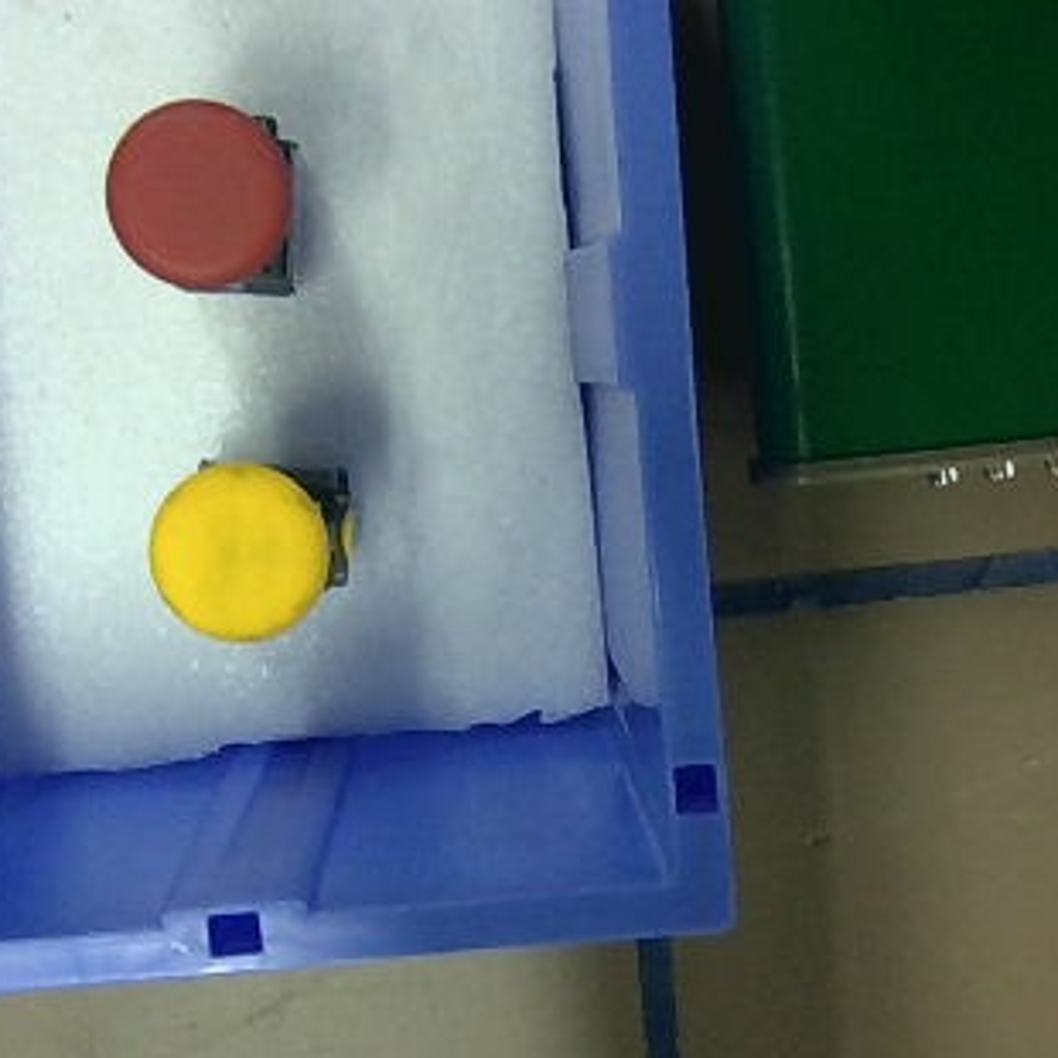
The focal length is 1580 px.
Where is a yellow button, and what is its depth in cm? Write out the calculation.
Position in the image: (240, 530)
Edge pixels: (151, 552), (329, 552)
Span in the image = 329 - 151 = 178 px
Real span ≈ 3.8 cm
Distance = focal length * real span / span in the image = 1580 * 3.8 / 178 = 33.7 cm
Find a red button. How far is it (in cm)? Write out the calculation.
Position in the image: (203, 189)
Edge pixels: (199, 100), (199, 288)
Span in the image = 288 - 100 = 188 px
Real span ≈ 3.8 cm
Distance = focal length * real span / span in the image = 1580 * 3.8 / 188 = 31.9 cm
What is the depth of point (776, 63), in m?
0.361
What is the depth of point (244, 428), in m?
0.411
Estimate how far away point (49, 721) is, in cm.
41.9
